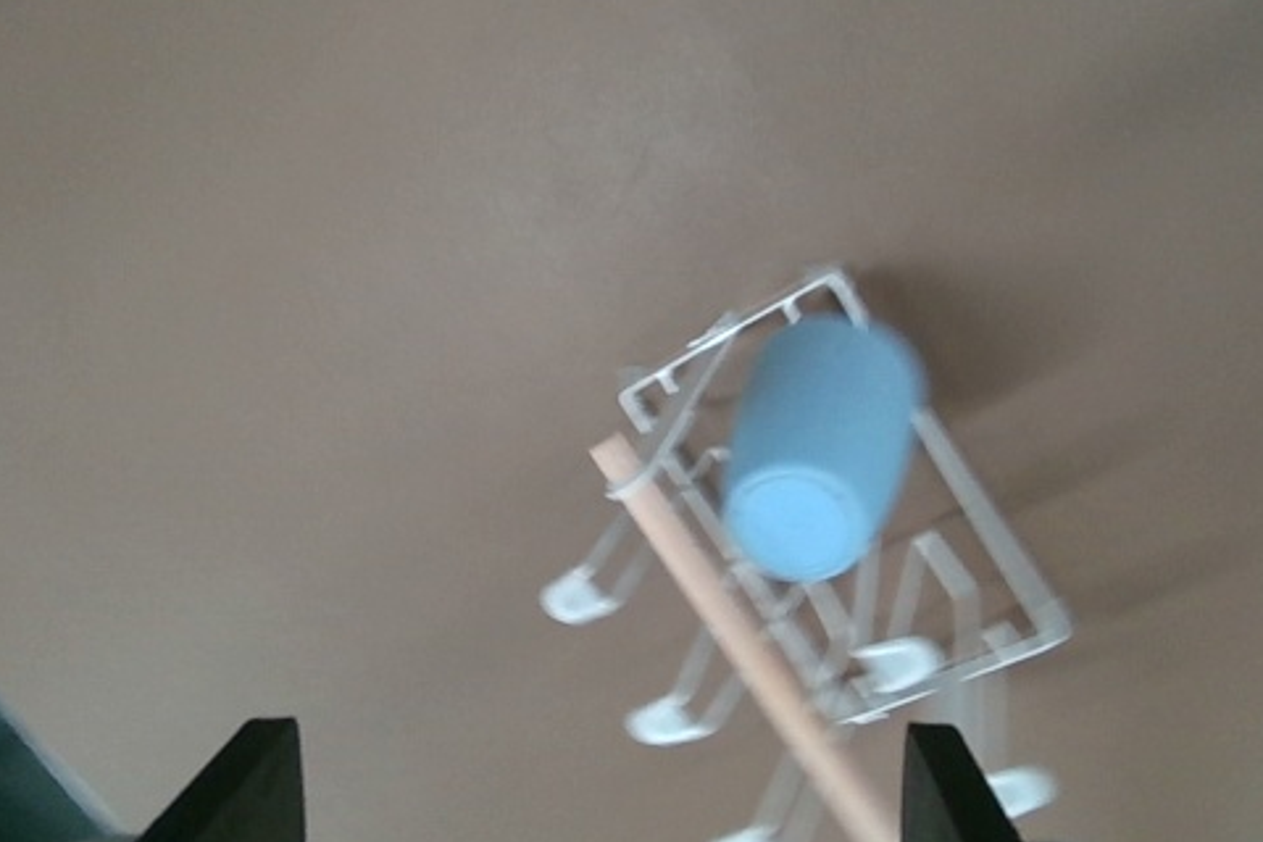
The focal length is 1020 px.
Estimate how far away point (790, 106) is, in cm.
47.1
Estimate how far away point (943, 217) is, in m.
0.471
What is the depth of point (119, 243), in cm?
60.5
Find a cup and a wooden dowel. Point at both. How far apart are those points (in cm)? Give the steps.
Cup: at (817, 443), depth ≈ 36.7 cm
Wooden dowel: at (764, 674), depth ≈ 37.9 cm
Gap in the image plane ≈ 8.8 cm
Depth gap = 37.9 - 36.7 = 1.2 cm
Straight-line distance = sqrt(gap in the image plane^2 + depth gap^2) = sqrt(8.8^2 + 1.2^2) = 8.9 cm
